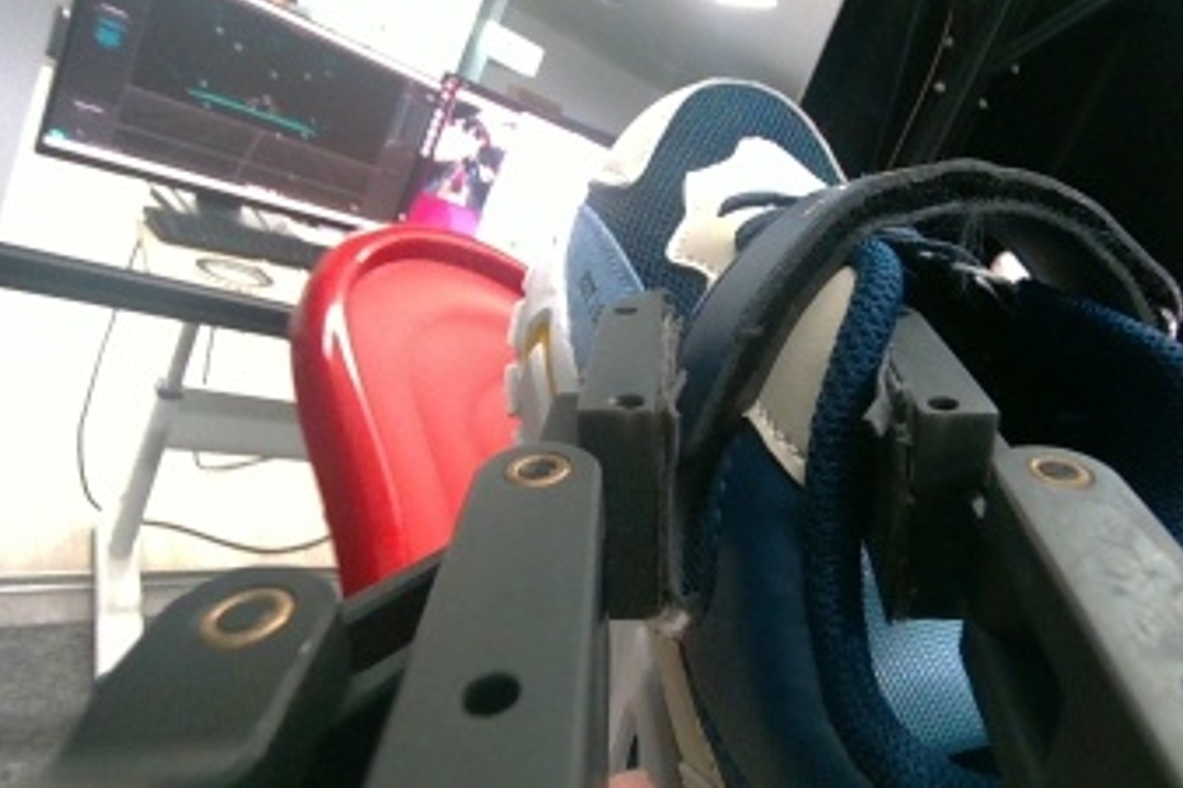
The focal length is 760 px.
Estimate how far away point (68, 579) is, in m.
1.446
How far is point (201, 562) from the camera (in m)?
1.650
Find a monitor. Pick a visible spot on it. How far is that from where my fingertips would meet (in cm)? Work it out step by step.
Where the fingertips would meet: pixel (774, 380), depth ≈ 11.2 cm
Monitor: pixel (215, 96), depth ≈ 130.6 cm
Ahead = object depth − fingertip depth = 130.6 − 11.2 = 119.4 cm
Right of the fingertips ≈ -86.2 cm
Down from the fingertips ≈ -47.3 cm
Straight-line distance = √(ahead² + right² + down²) = √(119.4² + (-86.2)² + (-47.3)²) = 154.7 cm
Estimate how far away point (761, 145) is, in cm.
18.5
